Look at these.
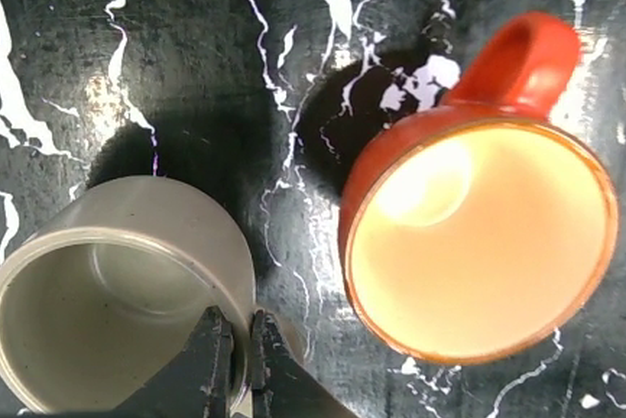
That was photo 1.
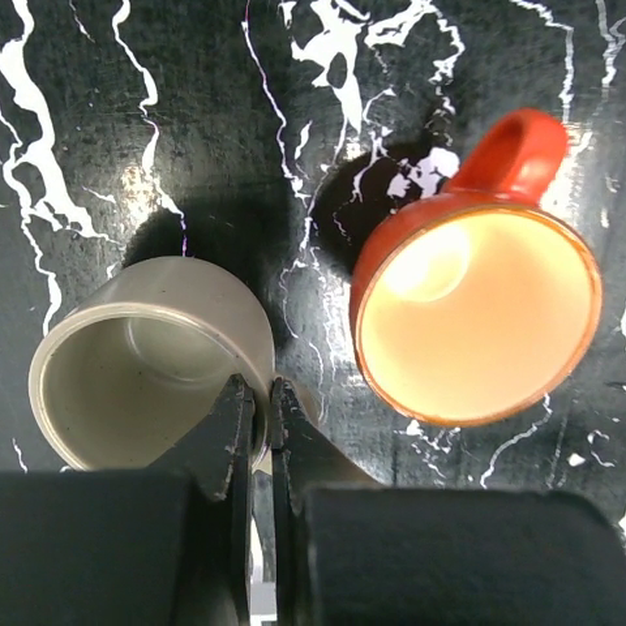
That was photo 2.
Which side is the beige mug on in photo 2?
Left
